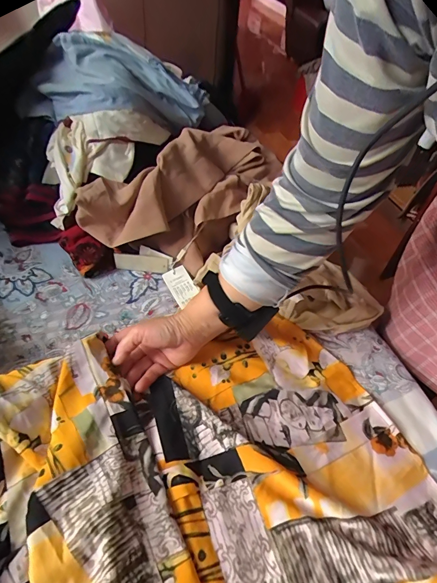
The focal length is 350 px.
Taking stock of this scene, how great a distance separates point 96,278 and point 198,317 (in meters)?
0.221

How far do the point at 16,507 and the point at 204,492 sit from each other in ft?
0.641

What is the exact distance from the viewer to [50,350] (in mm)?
486

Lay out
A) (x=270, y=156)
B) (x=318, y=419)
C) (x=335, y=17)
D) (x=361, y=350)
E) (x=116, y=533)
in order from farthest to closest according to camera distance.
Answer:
(x=270, y=156) → (x=361, y=350) → (x=318, y=419) → (x=116, y=533) → (x=335, y=17)

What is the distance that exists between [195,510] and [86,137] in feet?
1.798

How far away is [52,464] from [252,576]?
0.233 m

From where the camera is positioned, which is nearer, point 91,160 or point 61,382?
point 61,382

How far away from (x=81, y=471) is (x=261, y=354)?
0.886 feet

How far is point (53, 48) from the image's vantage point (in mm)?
605

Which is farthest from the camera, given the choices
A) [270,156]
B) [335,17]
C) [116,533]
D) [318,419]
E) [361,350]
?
[270,156]

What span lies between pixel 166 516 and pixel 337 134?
0.399 m

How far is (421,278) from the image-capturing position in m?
0.488

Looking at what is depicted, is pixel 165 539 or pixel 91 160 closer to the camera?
pixel 165 539

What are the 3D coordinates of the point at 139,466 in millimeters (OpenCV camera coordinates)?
(-89, 197, 400)

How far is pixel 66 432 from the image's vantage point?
0.400m

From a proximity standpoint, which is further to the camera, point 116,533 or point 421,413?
point 421,413

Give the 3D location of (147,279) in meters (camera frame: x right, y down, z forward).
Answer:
(-0.118, -0.020, 0.592)

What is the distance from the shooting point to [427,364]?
53.1 cm

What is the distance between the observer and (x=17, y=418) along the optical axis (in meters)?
0.406

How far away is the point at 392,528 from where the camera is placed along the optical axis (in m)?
0.387

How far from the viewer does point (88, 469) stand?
0.381 m

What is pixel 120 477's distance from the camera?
37.6 cm

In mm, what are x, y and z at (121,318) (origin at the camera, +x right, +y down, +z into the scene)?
(-147, 40, 540)
